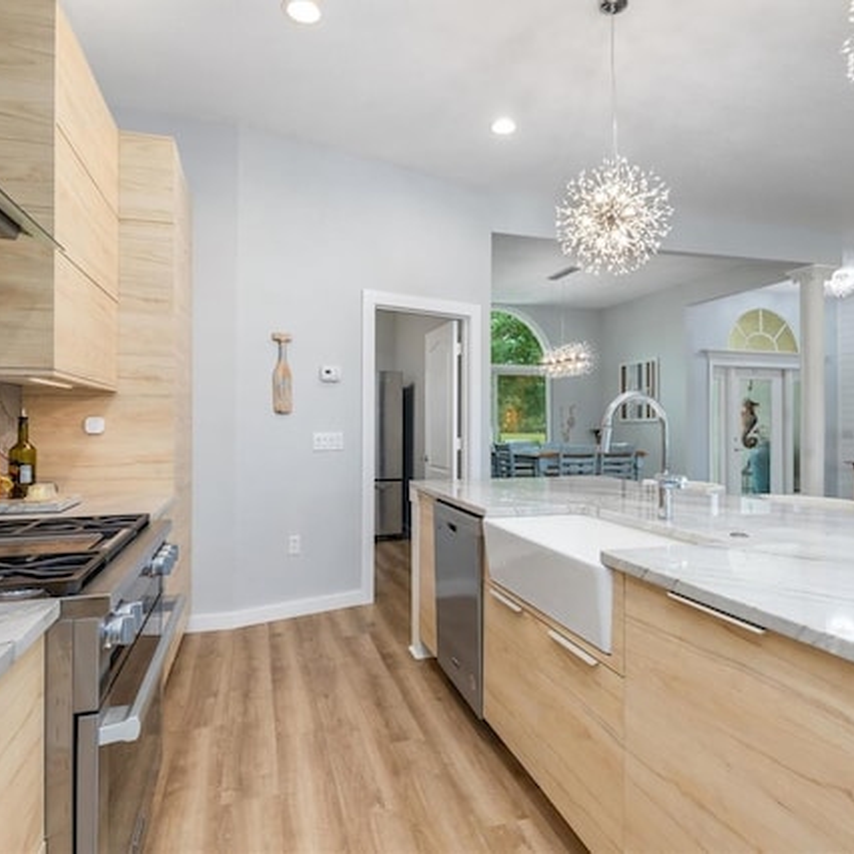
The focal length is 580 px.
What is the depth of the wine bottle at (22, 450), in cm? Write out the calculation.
Endpoints: (23, 412), (23, 498)
Actual size ≈ 34.7 cm
Apparent size = 498 - 412 = 86 px
Distance from the camera = focal length × actual size / apparent size = 580 × 34.7 / 86 = 234.0 cm
